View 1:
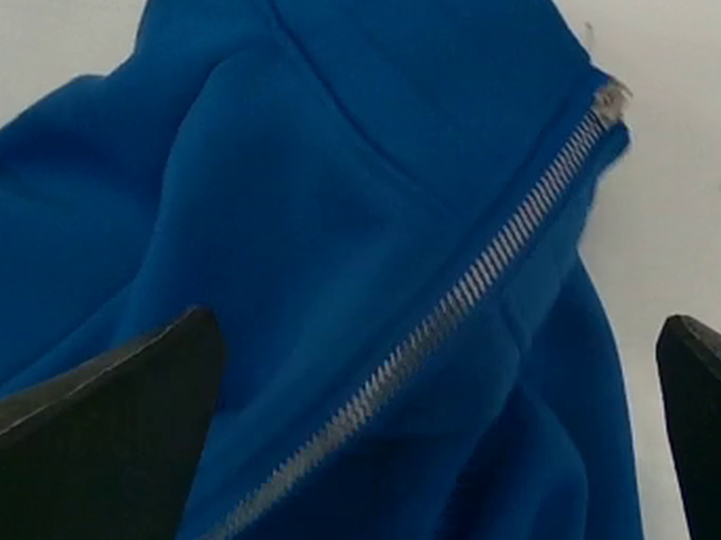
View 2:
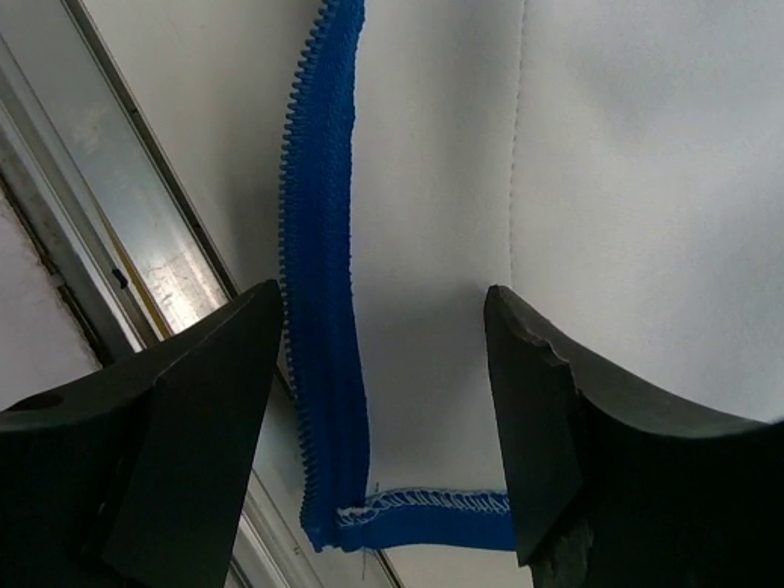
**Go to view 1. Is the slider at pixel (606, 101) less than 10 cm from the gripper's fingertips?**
No.

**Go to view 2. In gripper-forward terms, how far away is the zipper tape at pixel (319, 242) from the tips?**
1.5 cm.

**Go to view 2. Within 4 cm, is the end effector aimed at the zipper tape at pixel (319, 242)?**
Yes.

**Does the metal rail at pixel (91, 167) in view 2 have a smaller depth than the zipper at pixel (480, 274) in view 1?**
Yes.

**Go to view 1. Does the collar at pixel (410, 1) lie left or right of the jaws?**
Left.

